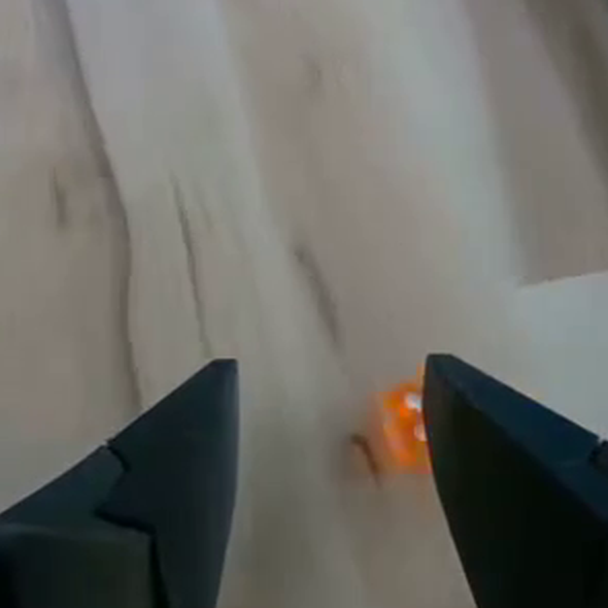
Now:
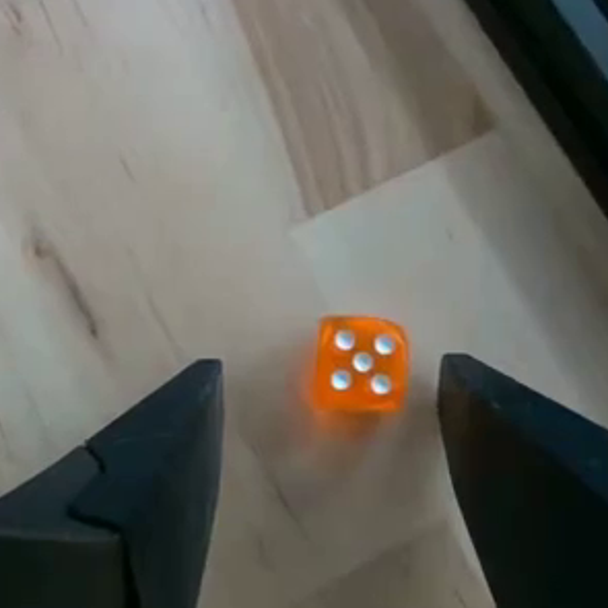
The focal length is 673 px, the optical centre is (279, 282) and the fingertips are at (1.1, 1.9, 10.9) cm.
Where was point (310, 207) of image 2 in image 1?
[531, 275]
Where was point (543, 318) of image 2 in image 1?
out of view
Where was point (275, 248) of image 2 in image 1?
[495, 303]
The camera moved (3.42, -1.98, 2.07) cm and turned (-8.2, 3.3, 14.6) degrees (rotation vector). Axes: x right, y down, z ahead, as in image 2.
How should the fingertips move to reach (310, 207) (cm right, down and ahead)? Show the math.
In image 1: (531, 275)
Lens distortion: small
Without the rotation = (531, 275) rotated by (8.2, -3.3, -14.6) degrees = (470, 121)
Disparity in x = 470 − 310 = 160 px
Pixels from centre = 470 − 279 = 191 px
Depth = (focal length × move right − pixels from centre × move ahead) ÷ disparity = (673 × 3.42 − 191 × 2.07) ÷ 160 = (2301.66 − 395.37) ÷ 160 = 1906.29 ÷ 160 = 11.9 cm
Right of the camera = (x − centre x) × depth ÷ focal length = (310 − 279) × 11.9 ÷ 673 = 0.5 cm
Down from the camera = (y − centre y) × depth ÷ focal length = (207 − 282) × 11.9 ÷ 673 = -1.3 cm
From the fingertips = (right, down, depth) − fingertips = (0.5, -1.3, 11.9) − (1.1, 1.9, 10.9) = (-0.6, -3.2, 1.0) cm
Between the fingers? no
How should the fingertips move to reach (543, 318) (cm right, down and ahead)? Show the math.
In image 1: out of view, so can't triangulate
Estimated depth ≈ 11.6 cm
Right of the camera = (x − centre x) × depth ÷ focal length = (543 − 279) × 11.6 ÷ 673 = 4.6 cm
Down from the camera = (y − centre y) × depth ÷ focal length = (318 − 282) × 11.6 ÷ 673 = 0.6 cm
From the fingertips = (right, down, depth) − fingertips = (4.6, 0.6, 11.6) − (1.1, 1.9, 10.9) = (3.5, -1.3, 0.7) cm
Between the fingers? maybe
